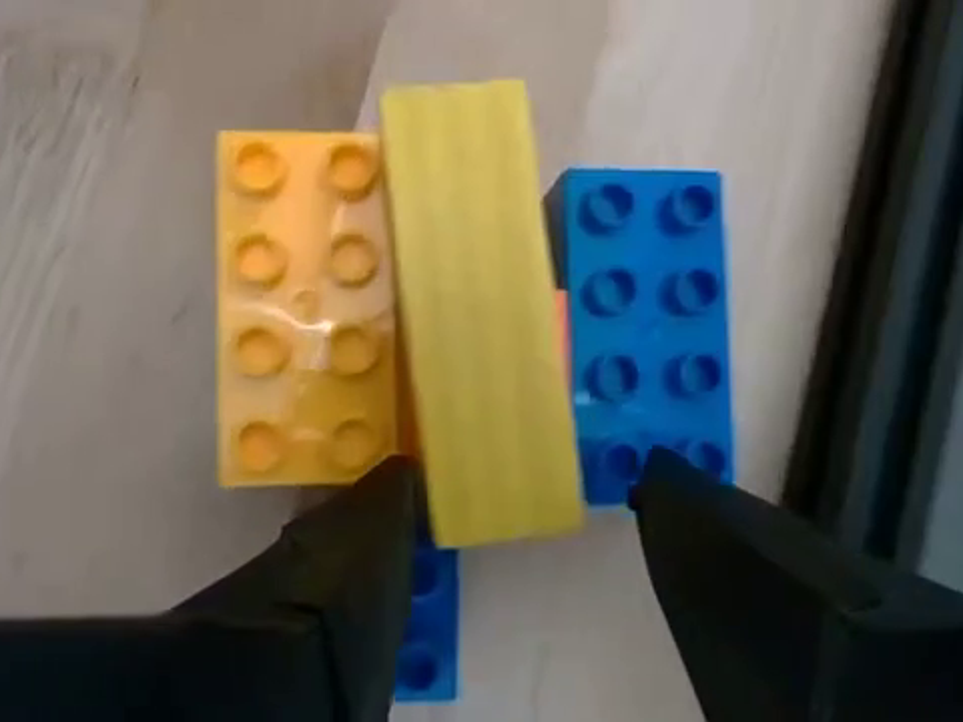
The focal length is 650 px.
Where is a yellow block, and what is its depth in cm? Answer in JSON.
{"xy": [470, 249], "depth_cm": 9.9}
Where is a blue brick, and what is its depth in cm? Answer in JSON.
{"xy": [634, 219], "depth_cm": 12.0}
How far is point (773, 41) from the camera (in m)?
0.15
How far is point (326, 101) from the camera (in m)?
0.14
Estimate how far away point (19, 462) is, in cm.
12.5
